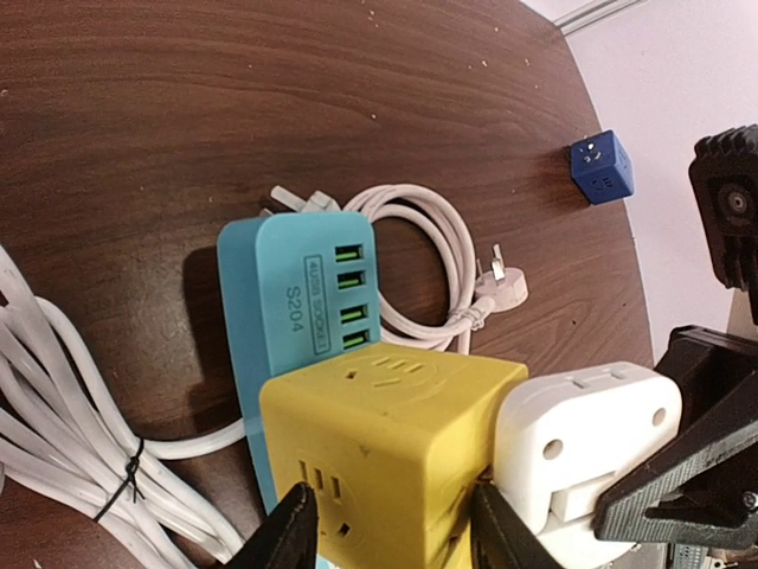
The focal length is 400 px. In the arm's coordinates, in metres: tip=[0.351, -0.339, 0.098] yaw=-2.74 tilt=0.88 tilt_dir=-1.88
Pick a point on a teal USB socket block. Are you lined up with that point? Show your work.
Teal USB socket block: at (299, 272)
Going straight down, the gripper lands at: (393, 503)
Gap right in the image ≈ -0.012 m
Gap up in the image ≈ 0.066 m
Image right, in the arm's axes = (cos(yaw), sin(yaw)) = (cos(-2.74), sin(-2.74)) = (-0.920, -0.391)
Image up, in the arm's axes = (-sin(yaw), cos(yaw)) = (0.391, -0.920)
Move = gap right * image right + gap up * image up = -0.012 * (-0.920, -0.391) + 0.066 * (0.391, -0.920) = (0.037, -0.056) m
Target = tip + move = (0.351, -0.339) + (0.037, -0.056) = (0.388, -0.395) m
Length of the move = sqrt(0.037^2 + (-0.056)^2) = 0.067 m
Lined up (within 0.02 m)? 0.067 >= 0.02, so no
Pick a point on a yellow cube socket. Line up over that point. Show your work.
Yellow cube socket: at (385, 426)
Going straight down, the gripper lands at: (393, 503)
Gap right in the image ≈ -0.012 m
Gap up in the image ≈ 0.023 m
Image right, in the arm's axes = (cos(yaw), sin(yaw)) = (cos(-2.74), sin(-2.74)) = (-0.920, -0.391)
Image up, in the arm's axes = (-sin(yaw), cos(yaw)) = (0.391, -0.920)
Move = gap right * image right + gap up * image up = -0.012 * (-0.920, -0.391) + 0.023 * (0.391, -0.920) = (0.020, -0.016) m
Target = tip + move = (0.351, -0.339) + (0.020, -0.016) = (0.371, -0.355) m
Length of the move = sqrt(0.020^2 + (-0.016)^2) = 0.026 m
Lined up before moving (within 0.02 m)? 0.026 >= 0.02, so no
